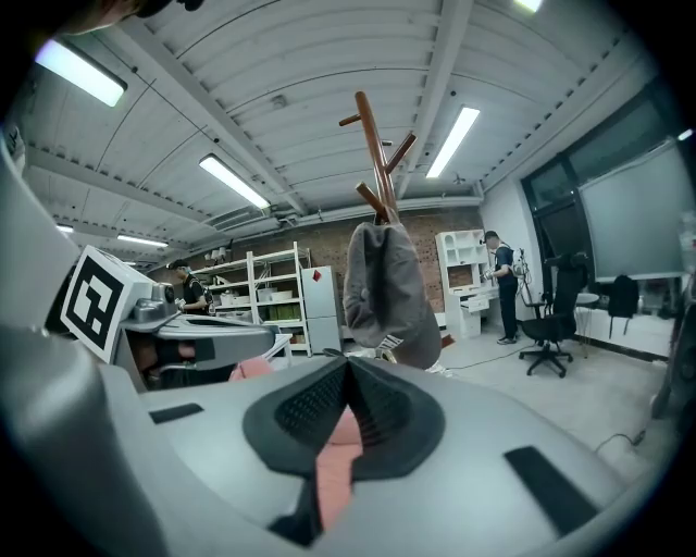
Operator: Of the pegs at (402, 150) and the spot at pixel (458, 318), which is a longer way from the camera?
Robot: The spot at pixel (458, 318).
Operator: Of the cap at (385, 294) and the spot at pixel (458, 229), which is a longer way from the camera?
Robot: The spot at pixel (458, 229).
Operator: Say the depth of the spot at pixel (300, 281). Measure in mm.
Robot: Maybe 2571 mm.
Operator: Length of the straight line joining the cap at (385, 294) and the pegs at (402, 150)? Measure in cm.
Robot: Approximately 28.7 cm.
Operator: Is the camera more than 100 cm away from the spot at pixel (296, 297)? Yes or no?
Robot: Yes.
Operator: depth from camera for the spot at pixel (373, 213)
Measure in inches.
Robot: 116.0 in.
